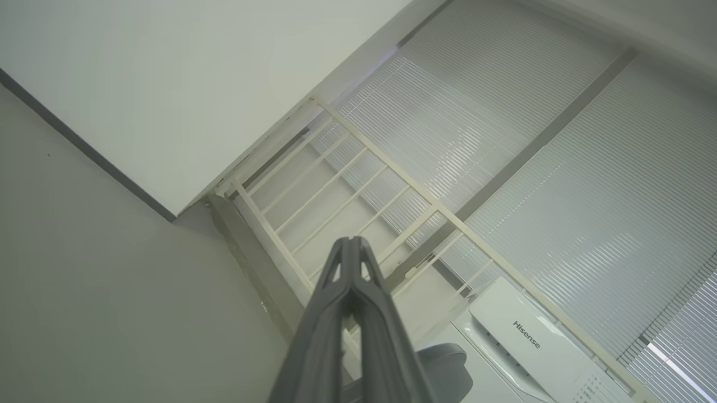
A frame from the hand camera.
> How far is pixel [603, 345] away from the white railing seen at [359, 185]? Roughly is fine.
Roughly 142 centimetres.
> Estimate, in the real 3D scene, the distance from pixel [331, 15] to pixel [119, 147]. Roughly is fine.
~115 centimetres
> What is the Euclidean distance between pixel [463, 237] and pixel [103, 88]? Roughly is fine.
Roughly 177 centimetres in a straight line.
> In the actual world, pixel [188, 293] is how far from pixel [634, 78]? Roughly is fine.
Close to 251 centimetres.
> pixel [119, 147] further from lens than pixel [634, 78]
no
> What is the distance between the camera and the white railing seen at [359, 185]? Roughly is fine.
159 centimetres or so.
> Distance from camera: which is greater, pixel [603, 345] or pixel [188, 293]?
Pixel [603, 345], it's more distant.
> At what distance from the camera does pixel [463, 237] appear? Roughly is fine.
The camera is 139 centimetres from pixel [463, 237].
